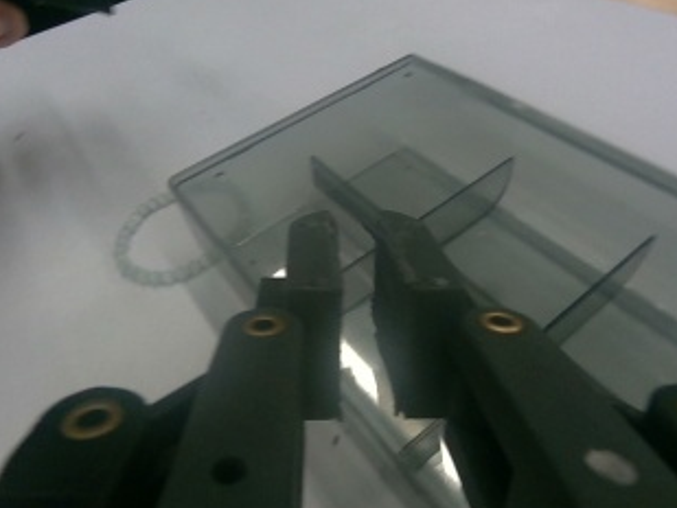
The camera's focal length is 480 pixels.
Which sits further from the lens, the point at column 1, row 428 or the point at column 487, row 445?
the point at column 1, row 428
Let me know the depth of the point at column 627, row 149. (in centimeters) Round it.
around 23 cm
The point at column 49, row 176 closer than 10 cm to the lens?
no
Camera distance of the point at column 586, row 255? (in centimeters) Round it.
around 19 cm
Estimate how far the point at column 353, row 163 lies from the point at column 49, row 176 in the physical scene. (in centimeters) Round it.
around 17 cm
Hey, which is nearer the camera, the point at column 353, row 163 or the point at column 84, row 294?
the point at column 84, row 294
